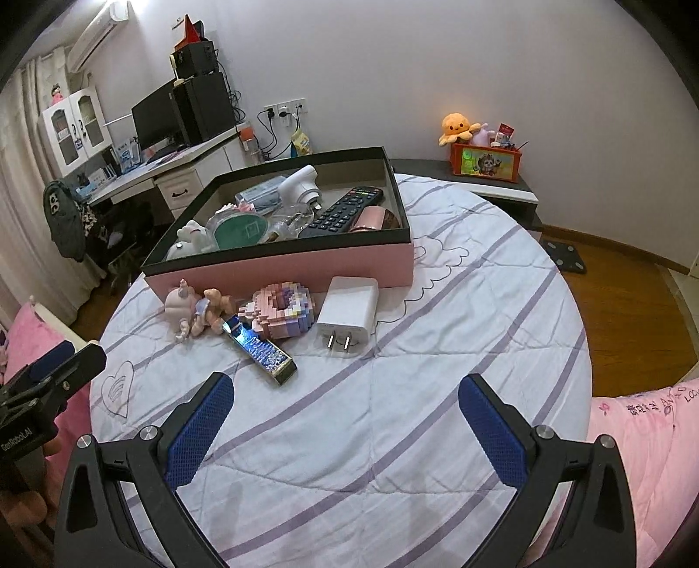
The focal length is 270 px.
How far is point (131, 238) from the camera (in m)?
1.41
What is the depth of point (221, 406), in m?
0.09
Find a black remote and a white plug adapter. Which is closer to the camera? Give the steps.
Black remote: at (338, 217), depth ~ 29.0 cm
White plug adapter: at (348, 312), depth ~ 20.1 cm
Compare the depths: 20.1 < 29.0
Closer: white plug adapter
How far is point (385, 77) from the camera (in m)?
0.95
